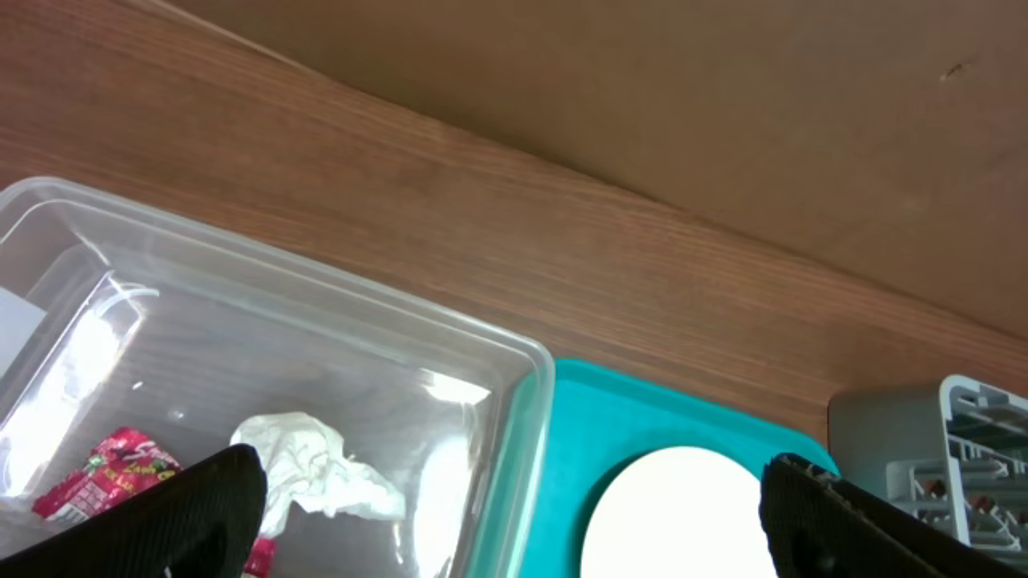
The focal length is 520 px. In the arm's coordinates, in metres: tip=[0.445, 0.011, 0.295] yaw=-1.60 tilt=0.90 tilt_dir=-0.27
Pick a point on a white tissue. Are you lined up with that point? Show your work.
White tissue: pixel (315, 479)
Going straight down, the gripper lands at: (391, 503)
Error right in the image ≈ -0.047 m
Error up in the image ≈ 0.013 m
Image right, in the arm's axes = (cos(yaw), sin(yaw)) = (cos(-1.60), sin(-1.60)) = (-0.029, -1.000)
Image up, in the arm's axes = (-sin(yaw), cos(yaw)) = (1.000, -0.029)
Move = error right × image right + error up × image up = -0.047 × (-0.029, -1.000) + 0.013 × (1.000, -0.029) = (0.014, 0.047) m
Target = tip + move = (0.445, 0.011) + (0.014, 0.047) = (0.459, 0.058) m
Distance to move = √(0.014² + 0.047²) = 0.049 m
Lined up (within 0.02 m)? 0.049 ≥ 0.02, so no
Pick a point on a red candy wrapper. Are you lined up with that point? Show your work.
Red candy wrapper: pixel (130, 464)
Going straight down, the gripper lands at: (391, 503)
Error right in the image ≈ -0.153 m
Error up in the image ≈ 0.019 m
Image right, in the arm's axes = (cos(yaw), sin(yaw)) = (cos(-1.60), sin(-1.60)) = (-0.029, -1.000)
Image up, in the arm's axes = (-sin(yaw), cos(yaw)) = (1.000, -0.029)
Move = error right × image right + error up × image up = -0.153 × (-0.029, -1.000) + 0.019 × (1.000, -0.029) = (0.023, 0.152) m
Target = tip + move = (0.445, 0.011) + (0.023, 0.152) = (0.468, 0.163) m
Distance to move = √(0.023² + 0.152²) = 0.154 m
Lined up (within 0.02 m)? 0.154 ≥ 0.02, so no
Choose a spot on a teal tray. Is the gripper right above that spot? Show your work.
Teal tray: pixel (622, 418)
Going straight down, the gripper lands at: (391, 503)
Error right in the image ≈ 0.182 m
Error up in the image ≈ 0.068 m
Image right, in the arm's axes = (cos(yaw), sin(yaw)) = (cos(-1.60), sin(-1.60)) = (-0.029, -1.000)
Image up, in the arm's axes = (-sin(yaw), cos(yaw)) = (1.000, -0.029)
Move = error right × image right + error up × image up = 0.182 × (-0.029, -1.000) + 0.068 × (1.000, -0.029) = (0.063, -0.184) m
Target = tip + move = (0.445, 0.011) + (0.063, -0.184) = (0.508, -0.173) m
Distance to move = √(0.063² + (-0.184)²) = 0.194 m
Lined up (within 0.02 m)? 0.194 ≥ 0.02, so no
